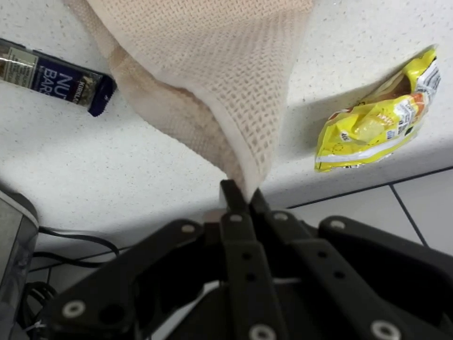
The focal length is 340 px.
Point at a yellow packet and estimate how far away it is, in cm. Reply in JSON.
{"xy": [381, 117], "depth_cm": 32.2}
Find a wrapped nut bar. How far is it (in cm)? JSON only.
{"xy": [22, 68], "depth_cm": 30.6}
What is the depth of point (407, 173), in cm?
51.3
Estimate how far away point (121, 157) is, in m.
0.44
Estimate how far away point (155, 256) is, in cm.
10.5
